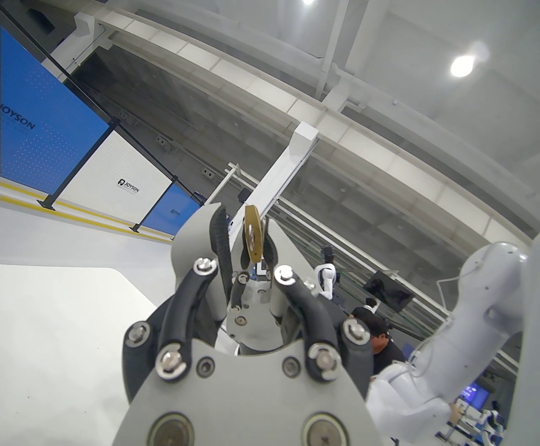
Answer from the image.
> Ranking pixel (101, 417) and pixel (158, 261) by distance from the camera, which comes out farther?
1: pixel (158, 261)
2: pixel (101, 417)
1
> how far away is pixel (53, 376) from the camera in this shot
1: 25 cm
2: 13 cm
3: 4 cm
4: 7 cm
1
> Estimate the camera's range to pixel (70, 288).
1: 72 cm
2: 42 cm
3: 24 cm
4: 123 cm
2
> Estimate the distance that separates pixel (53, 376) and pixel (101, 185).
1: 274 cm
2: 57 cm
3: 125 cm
1
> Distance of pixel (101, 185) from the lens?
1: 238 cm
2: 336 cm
1
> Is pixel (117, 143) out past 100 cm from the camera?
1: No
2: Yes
2
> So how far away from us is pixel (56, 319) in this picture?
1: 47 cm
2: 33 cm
2
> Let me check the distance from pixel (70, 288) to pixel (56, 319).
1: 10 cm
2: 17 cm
1
